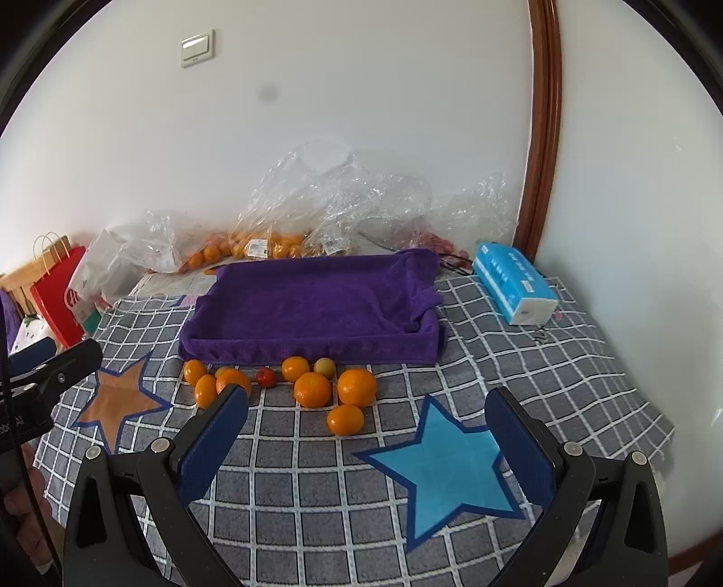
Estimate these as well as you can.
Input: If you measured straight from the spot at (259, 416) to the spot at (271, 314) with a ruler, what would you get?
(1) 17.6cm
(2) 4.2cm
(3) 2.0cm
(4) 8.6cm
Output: (1)
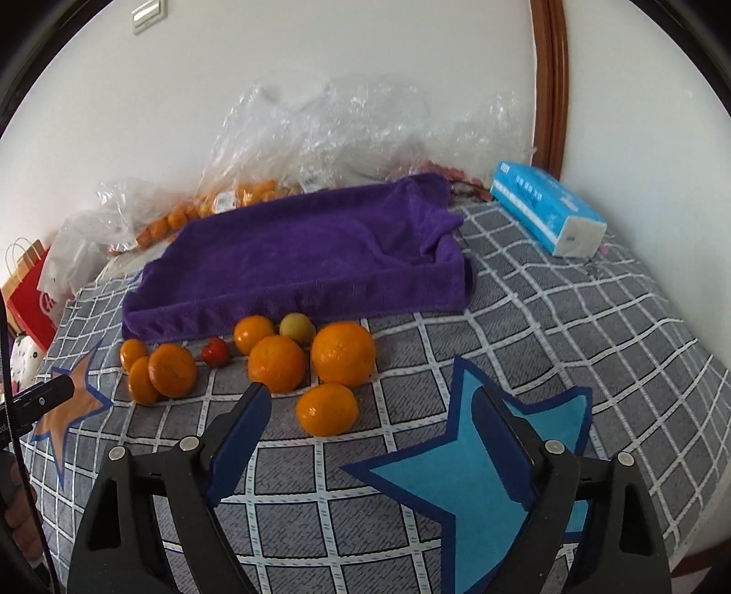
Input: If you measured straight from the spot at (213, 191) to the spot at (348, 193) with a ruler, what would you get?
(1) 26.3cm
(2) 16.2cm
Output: (1)
